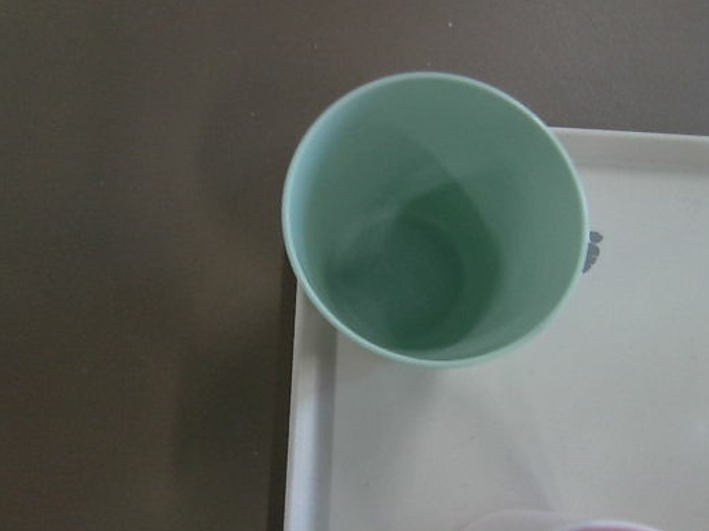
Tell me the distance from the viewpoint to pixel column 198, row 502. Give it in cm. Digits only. 22.5
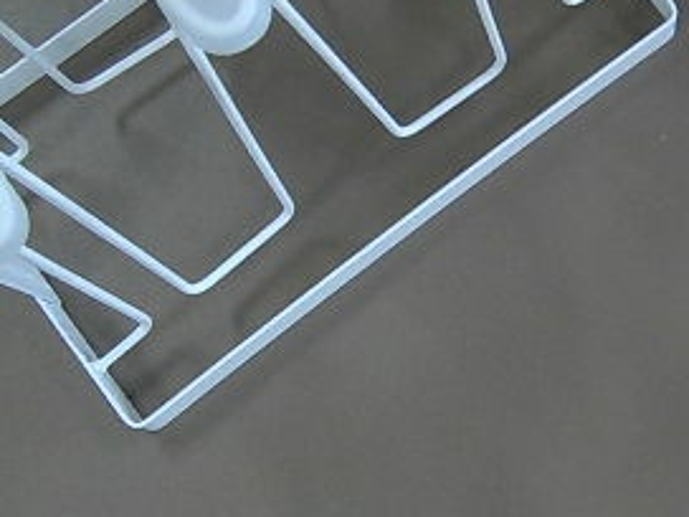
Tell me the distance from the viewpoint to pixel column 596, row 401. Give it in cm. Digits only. 37.7
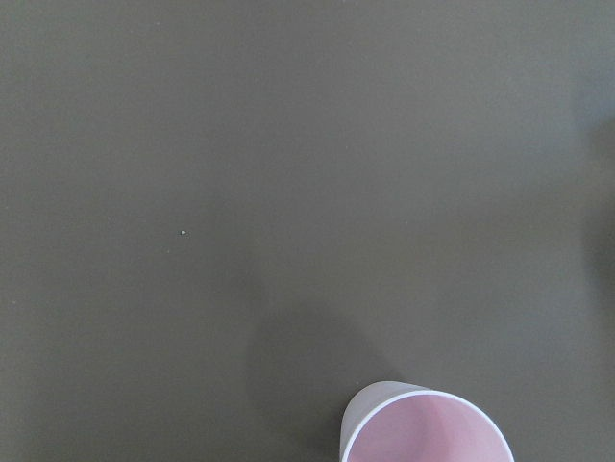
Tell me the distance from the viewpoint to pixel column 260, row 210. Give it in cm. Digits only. 27.3
